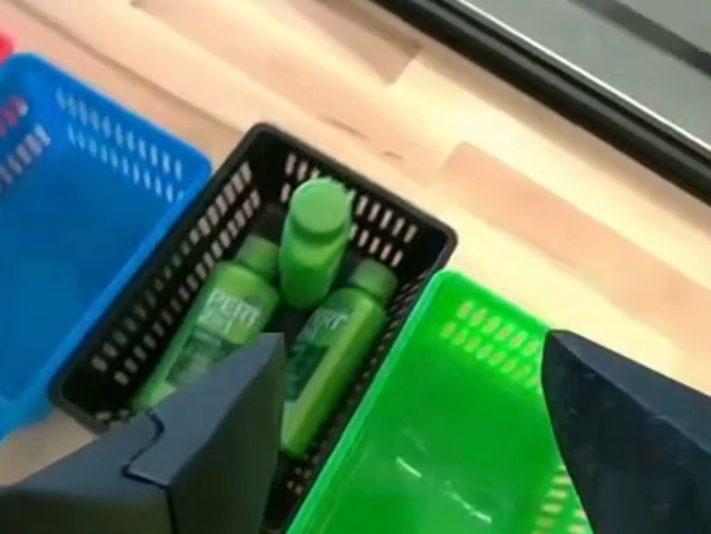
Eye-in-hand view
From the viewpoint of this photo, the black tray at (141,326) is 27.5 cm away.
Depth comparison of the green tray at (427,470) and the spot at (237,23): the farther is the spot at (237,23).
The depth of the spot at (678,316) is 34.1 cm.
